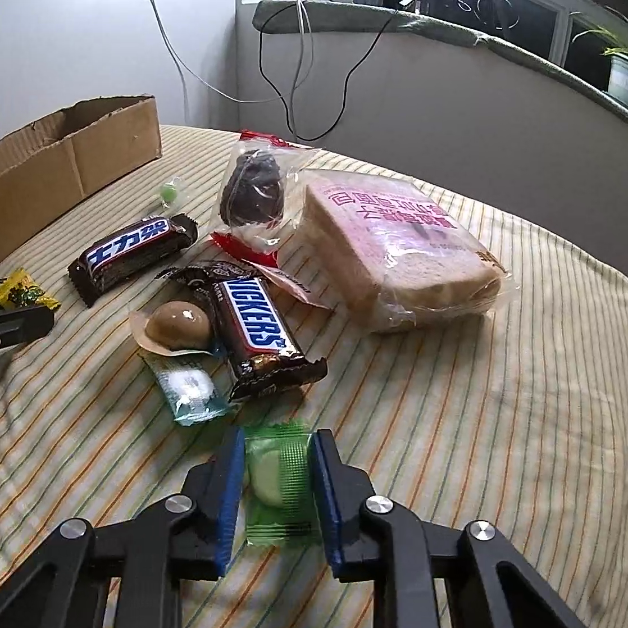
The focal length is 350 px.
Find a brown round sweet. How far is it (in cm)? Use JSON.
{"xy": [179, 324], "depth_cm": 13.8}
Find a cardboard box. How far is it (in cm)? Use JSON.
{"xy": [17, 185], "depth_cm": 17.2}
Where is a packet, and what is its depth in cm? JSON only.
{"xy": [278, 502], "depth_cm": 10.9}
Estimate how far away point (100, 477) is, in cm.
11.4
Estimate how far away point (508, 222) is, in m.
0.23
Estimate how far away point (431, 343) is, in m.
0.16
